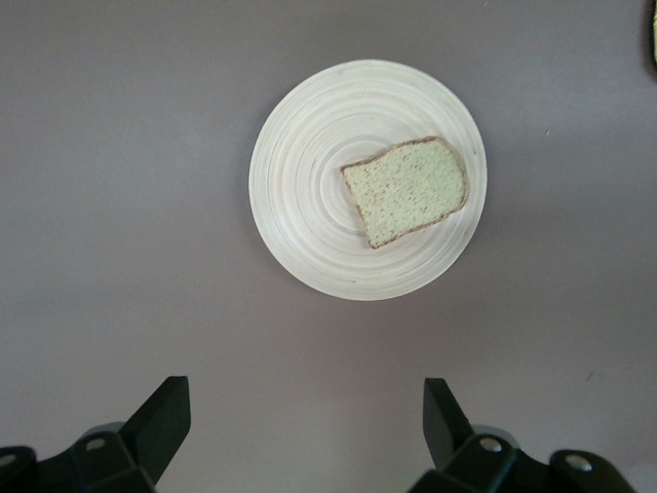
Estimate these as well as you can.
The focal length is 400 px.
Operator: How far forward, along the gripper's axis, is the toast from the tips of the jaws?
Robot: 358 mm
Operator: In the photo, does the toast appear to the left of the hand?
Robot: No
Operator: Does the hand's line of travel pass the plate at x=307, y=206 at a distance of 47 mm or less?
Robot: No
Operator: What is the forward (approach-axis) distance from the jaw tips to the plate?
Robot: 381 mm
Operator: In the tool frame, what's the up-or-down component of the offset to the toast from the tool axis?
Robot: Up 108 mm
